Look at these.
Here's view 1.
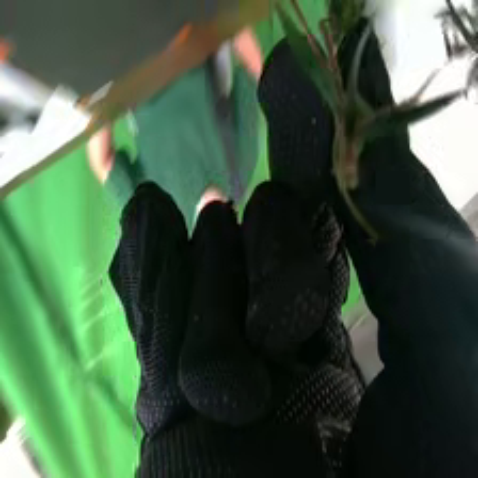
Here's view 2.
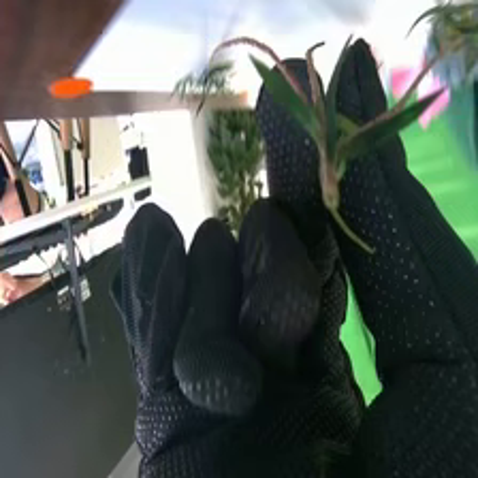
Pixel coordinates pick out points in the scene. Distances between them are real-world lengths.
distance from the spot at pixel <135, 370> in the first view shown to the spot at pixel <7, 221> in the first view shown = 69.7 cm
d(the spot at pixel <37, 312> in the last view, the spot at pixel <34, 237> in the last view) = 9.9 cm
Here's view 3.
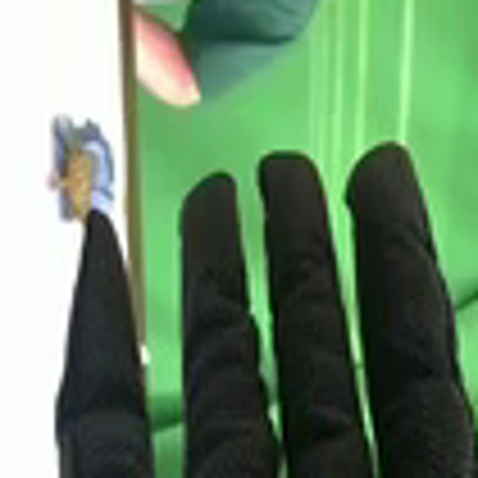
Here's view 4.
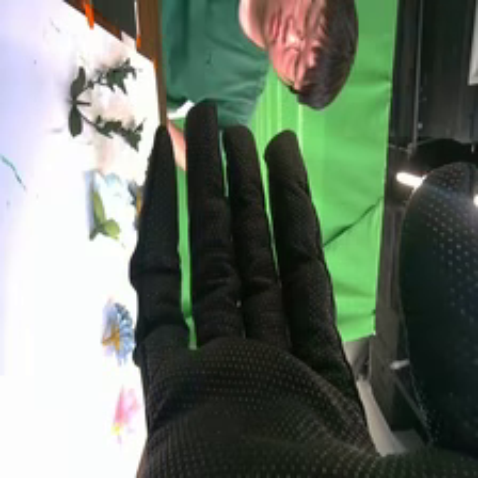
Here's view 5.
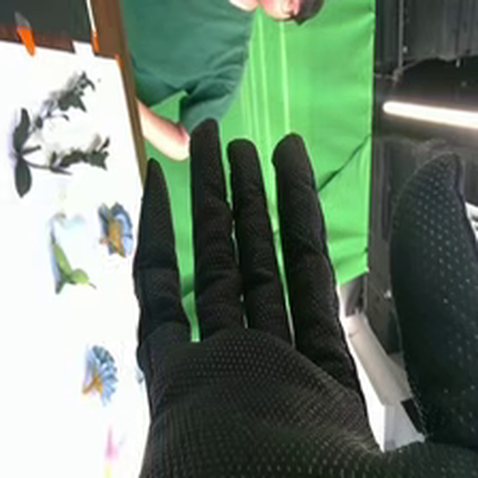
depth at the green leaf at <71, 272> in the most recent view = 20.6 cm
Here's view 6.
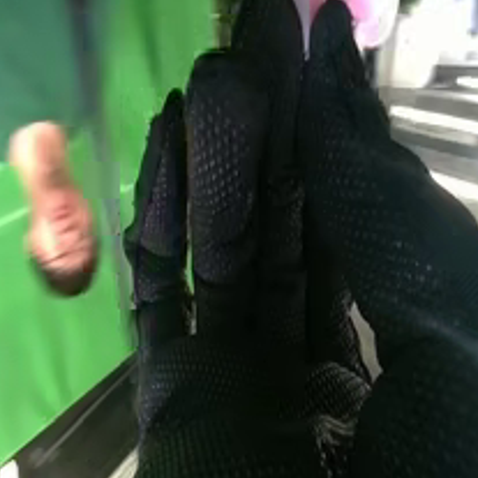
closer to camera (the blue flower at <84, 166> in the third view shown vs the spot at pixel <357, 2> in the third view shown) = the blue flower at <84, 166> in the third view shown
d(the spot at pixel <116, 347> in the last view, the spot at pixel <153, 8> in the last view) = 101.9 cm
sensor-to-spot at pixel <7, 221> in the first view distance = 109.6 cm
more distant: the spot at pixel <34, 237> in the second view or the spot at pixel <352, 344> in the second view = the spot at pixel <352, 344> in the second view
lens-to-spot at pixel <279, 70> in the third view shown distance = 133.0 cm
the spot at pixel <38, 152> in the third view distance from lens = 29.7 cm
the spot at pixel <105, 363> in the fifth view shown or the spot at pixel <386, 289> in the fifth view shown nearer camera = the spot at pixel <105, 363> in the fifth view shown
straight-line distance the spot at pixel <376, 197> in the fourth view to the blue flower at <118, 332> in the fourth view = 142.1 cm
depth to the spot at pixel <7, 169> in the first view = 28.2 cm
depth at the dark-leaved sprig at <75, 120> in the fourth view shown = 20.7 cm
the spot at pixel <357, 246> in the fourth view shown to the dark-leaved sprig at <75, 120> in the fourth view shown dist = 144.6 cm
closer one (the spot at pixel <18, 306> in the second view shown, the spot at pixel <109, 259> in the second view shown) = the spot at pixel <18, 306> in the second view shown
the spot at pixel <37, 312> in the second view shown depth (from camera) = 55.6 cm
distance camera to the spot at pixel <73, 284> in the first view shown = 118.2 cm
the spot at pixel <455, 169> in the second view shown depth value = 95.3 cm
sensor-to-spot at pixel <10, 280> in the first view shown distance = 109.7 cm
